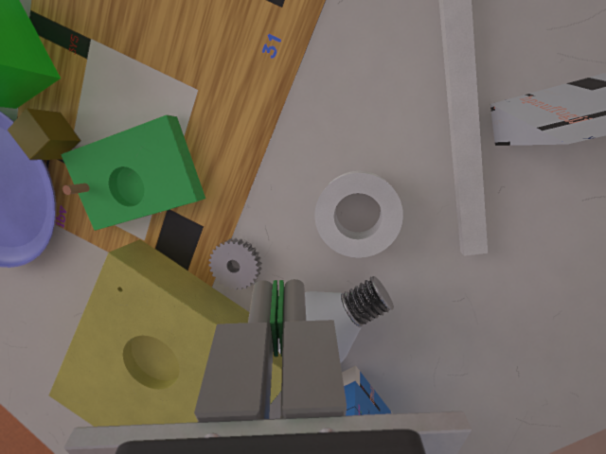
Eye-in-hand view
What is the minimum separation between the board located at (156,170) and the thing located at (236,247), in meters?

0.036

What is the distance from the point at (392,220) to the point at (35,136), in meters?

0.265

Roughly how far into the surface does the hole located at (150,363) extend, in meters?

0.010

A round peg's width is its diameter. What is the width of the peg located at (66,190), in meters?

0.007

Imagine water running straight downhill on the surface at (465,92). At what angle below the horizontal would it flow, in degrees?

0

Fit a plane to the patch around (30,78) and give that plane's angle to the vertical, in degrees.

0

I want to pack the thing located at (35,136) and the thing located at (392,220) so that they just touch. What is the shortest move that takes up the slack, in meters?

0.201

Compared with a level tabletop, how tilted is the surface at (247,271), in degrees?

0

